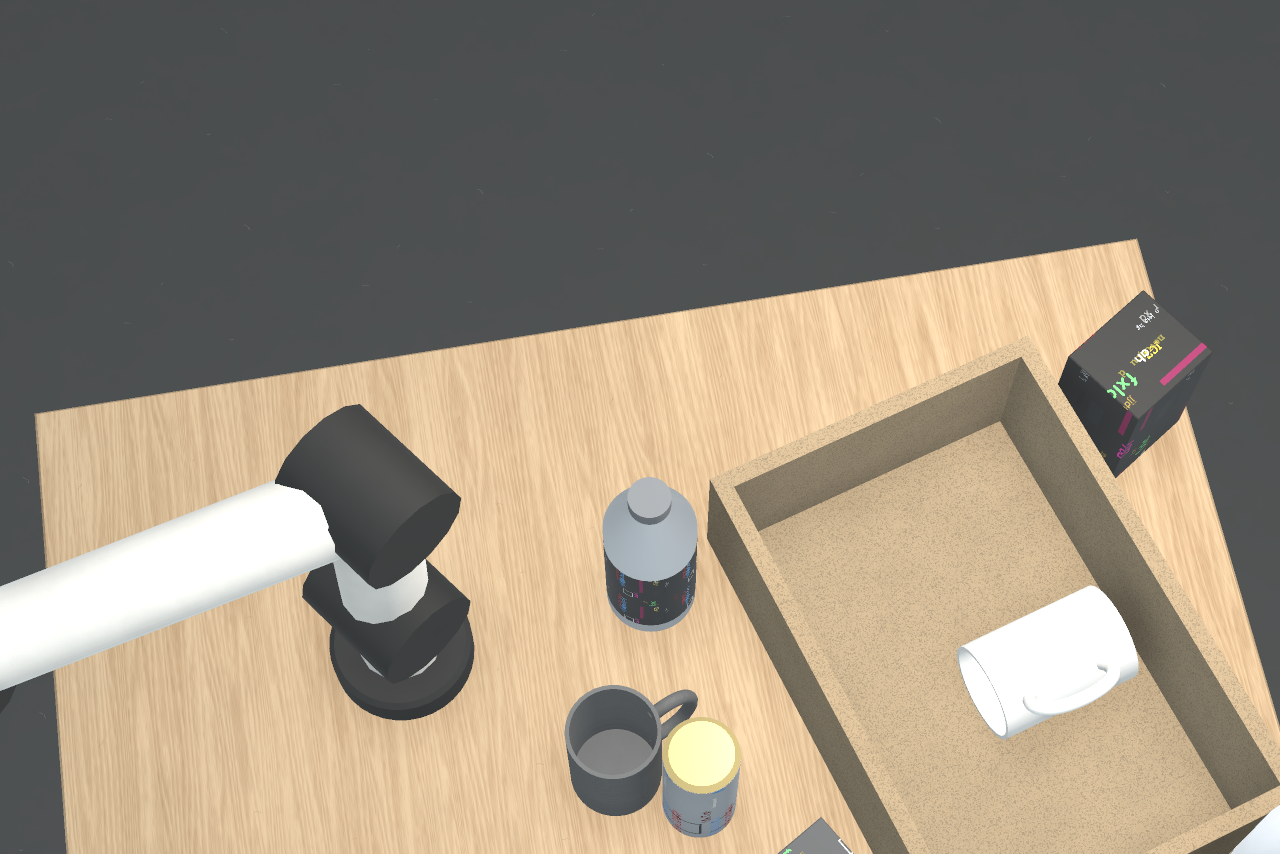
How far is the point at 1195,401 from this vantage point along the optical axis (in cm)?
248.8

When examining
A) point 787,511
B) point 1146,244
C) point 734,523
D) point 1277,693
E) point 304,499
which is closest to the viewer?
point 304,499

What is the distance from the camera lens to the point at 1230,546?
7.944 feet

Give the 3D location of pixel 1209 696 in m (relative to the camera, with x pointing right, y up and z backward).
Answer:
(0.398, -0.188, -1.605)

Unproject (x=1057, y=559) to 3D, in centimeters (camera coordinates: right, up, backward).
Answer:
(31.6, -10.0, -173.8)

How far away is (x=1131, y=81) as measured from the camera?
8.694ft

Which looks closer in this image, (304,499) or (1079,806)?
(304,499)

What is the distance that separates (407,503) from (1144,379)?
57.5cm

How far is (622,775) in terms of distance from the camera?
157.2cm

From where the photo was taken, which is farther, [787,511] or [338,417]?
[787,511]

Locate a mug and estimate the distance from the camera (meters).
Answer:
(1048,662), 1.630 meters

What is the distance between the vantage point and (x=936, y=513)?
5.754 feet

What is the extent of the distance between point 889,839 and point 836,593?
0.221 metres

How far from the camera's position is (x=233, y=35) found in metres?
2.687

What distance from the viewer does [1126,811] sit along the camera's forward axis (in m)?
1.660

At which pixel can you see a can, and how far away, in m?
(700, 776), 1.540 m

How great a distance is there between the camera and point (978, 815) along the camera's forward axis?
1.660m

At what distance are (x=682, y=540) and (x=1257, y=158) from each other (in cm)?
127.1

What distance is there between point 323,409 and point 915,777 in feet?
1.761
